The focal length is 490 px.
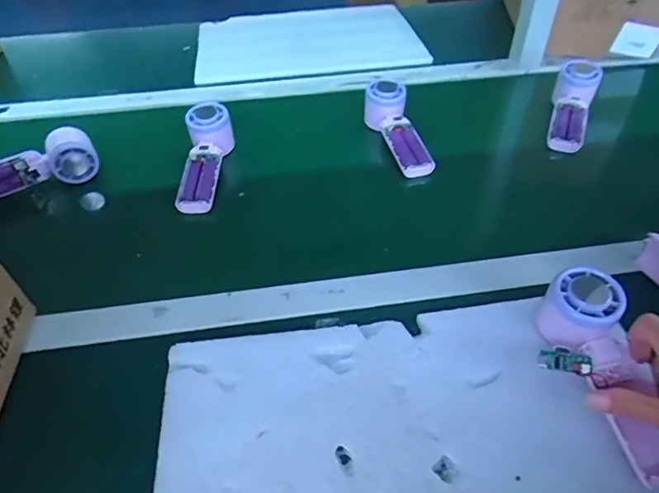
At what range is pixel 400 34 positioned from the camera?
89.8 cm

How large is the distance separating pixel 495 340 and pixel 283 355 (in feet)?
0.623

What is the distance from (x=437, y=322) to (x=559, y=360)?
4.10 inches

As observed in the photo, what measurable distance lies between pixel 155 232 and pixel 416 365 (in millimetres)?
476

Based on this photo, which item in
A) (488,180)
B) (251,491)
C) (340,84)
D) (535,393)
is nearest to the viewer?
(251,491)

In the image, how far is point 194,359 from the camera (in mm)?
420

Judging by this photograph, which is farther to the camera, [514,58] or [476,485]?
[514,58]

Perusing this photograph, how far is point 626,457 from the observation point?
34.7 centimetres

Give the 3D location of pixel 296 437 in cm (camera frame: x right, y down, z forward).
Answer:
(-2.5, 14.8, 37.5)

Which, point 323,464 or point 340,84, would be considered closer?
point 323,464

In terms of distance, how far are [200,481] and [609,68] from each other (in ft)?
3.054

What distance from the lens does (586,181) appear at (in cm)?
87.8

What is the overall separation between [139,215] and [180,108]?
0.613ft

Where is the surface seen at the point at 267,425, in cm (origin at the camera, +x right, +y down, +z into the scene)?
(-4.8, 14.1, 38.1)

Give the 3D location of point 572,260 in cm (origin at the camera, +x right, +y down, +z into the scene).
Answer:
(25.7, 1.5, 51.4)

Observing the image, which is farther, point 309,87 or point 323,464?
point 309,87

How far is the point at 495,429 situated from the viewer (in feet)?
1.234

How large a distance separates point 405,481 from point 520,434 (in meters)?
0.097

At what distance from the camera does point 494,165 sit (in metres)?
0.908

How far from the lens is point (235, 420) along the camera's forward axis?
383 millimetres

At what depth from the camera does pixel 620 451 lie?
13.83 inches

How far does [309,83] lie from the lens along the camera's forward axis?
814 mm

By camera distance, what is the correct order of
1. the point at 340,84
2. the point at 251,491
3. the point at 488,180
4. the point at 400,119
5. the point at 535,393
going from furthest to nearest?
1. the point at 488,180
2. the point at 340,84
3. the point at 400,119
4. the point at 535,393
5. the point at 251,491
